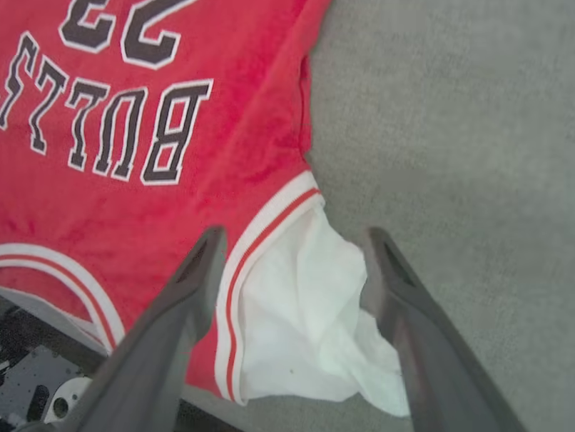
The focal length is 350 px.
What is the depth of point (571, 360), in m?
0.171
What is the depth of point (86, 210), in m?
0.222
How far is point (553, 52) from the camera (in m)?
0.188
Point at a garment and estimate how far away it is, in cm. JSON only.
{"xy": [81, 127], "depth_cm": 22.6}
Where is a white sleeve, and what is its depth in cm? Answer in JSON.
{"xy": [319, 355], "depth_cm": 17.2}
